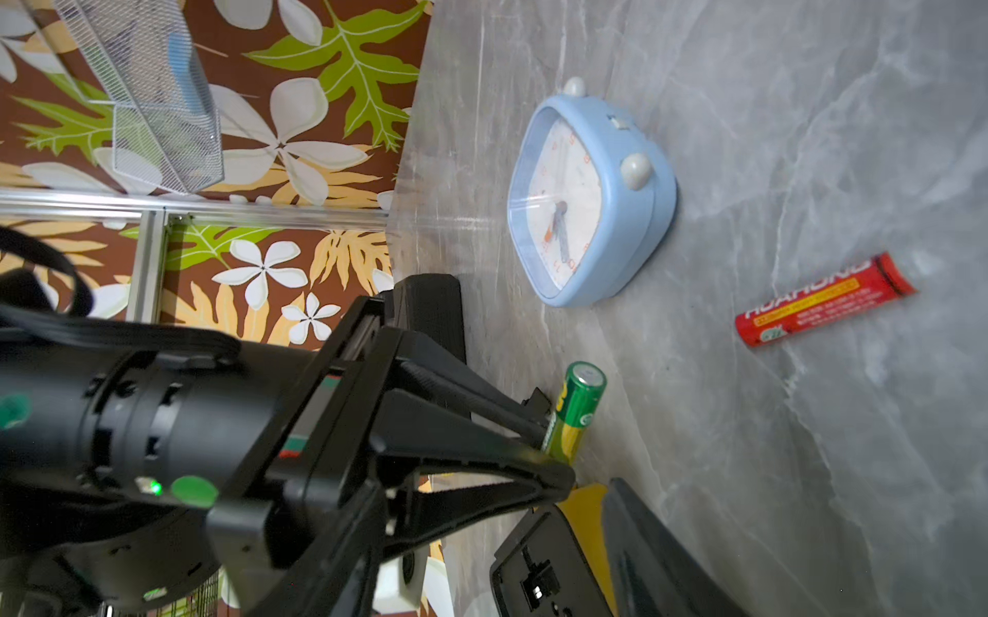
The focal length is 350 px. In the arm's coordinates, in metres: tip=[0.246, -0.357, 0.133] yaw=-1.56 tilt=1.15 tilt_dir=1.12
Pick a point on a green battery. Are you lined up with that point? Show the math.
Green battery: at (584, 384)
Where the gripper would land if lowered straight down: (741, 421)
Offset right in the picture ≈ -0.006 m
Offset up in the picture ≈ 0.025 m
Picture right, in the arm's axes = (cos(yaw), sin(yaw)) = (cos(-1.56), sin(-1.56)) = (0.011, -1.000)
Picture up, in the arm's axes = (-sin(yaw), cos(yaw)) = (1.000, 0.011)
Move = offset right · picture right + offset up · picture up = -0.006 · (0.011, -1.000) + 0.025 · (1.000, 0.011) = (0.025, 0.006) m
New position = tip + move = (0.246, -0.357) + (0.025, 0.006) = (0.271, -0.351) m
Length of the move = √(0.025² + 0.006²) = 0.026 m
Lined up (within 0.02 m)? 0.026 ≥ 0.02, so no
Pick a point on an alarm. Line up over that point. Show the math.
Alarm: at (581, 217)
Where the gripper would land if lowered straight down: (741, 421)
Offset right in the picture ≈ -0.057 m
Offset up in the picture ≈ 0.089 m
Picture right, in the arm's axes = (cos(yaw), sin(yaw)) = (cos(-1.56), sin(-1.56)) = (0.011, -1.000)
Picture up, in the arm's axes = (-sin(yaw), cos(yaw)) = (1.000, 0.011)
Move = offset right · picture right + offset up · picture up = -0.057 · (0.011, -1.000) + 0.089 · (1.000, 0.011) = (0.088, 0.058) m
New position = tip + move = (0.246, -0.357) + (0.088, 0.058) = (0.334, -0.299) m
Length of the move = √(0.088² + 0.058²) = 0.105 m
Lined up to begin with (within 0.02 m)? 0.105 ≥ 0.02, so no
